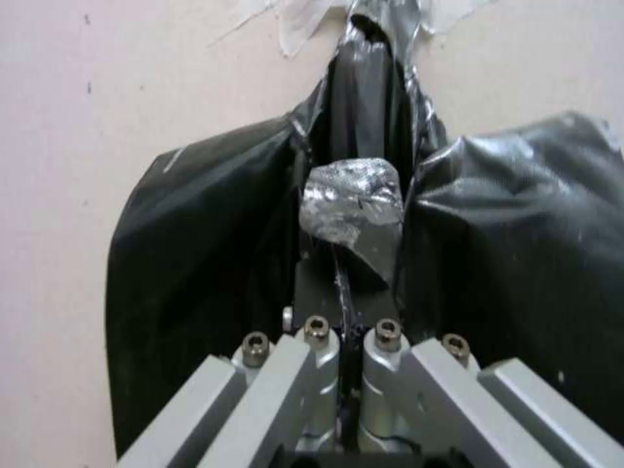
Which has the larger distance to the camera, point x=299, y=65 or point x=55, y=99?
point x=55, y=99
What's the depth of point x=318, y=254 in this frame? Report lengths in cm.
12.9 cm
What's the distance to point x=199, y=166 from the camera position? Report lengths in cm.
15.0 cm
